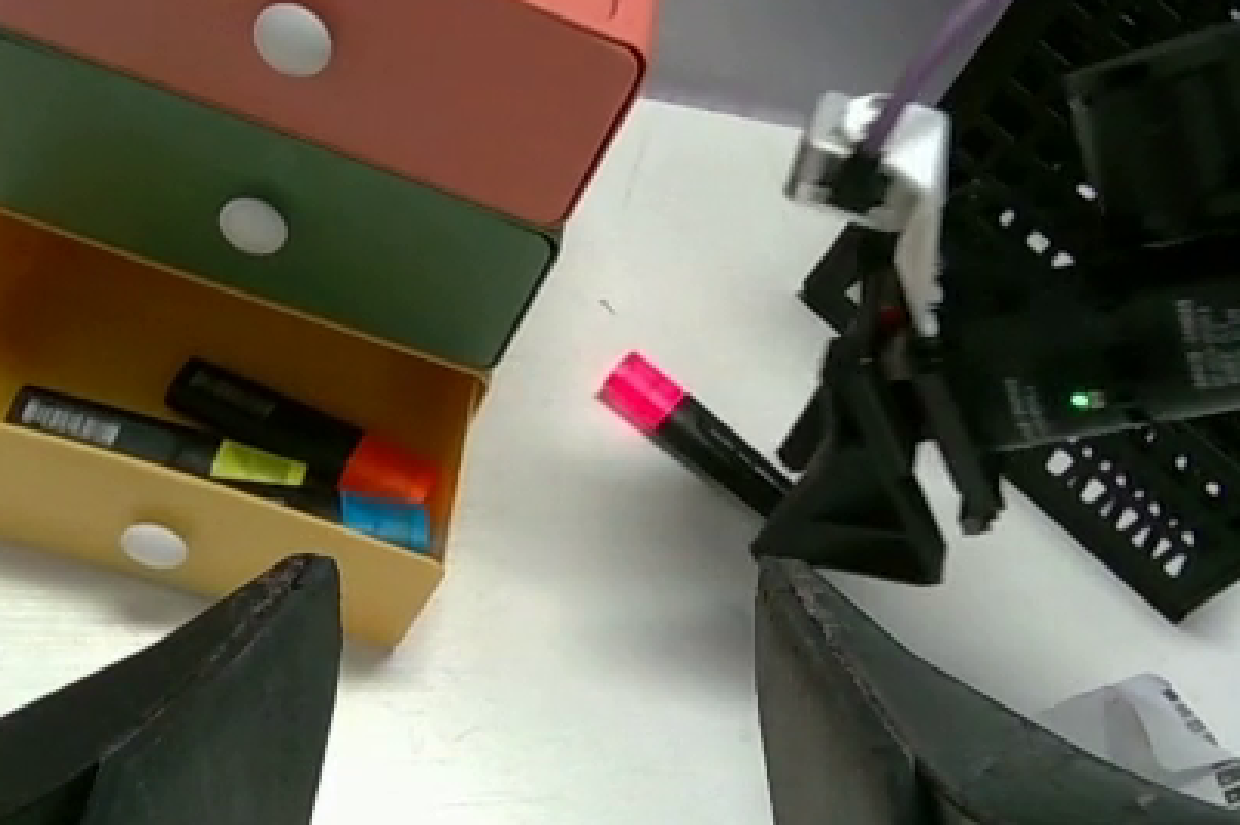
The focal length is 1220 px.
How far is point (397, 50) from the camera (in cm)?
34.0
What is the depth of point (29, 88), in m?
0.36
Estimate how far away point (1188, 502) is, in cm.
57.9
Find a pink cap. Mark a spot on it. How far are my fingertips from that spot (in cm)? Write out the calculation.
Where the fingertips would meet: at (542, 584), depth: about 14.9 cm
Pink cap: at (641, 390), depth: about 55.1 cm
Forward = object depth - fingertip depth = 55.1 - 14.9 = 40.2 cm
Right of the fingertips: about 3.1 cm
Down from the fingertips: about -4.2 cm
Total distance = sqrt(forward^2 + right^2 + down^2) = sqrt(40.2^2 + 3.1^2 + (-4.2)^2) = 40.5 cm
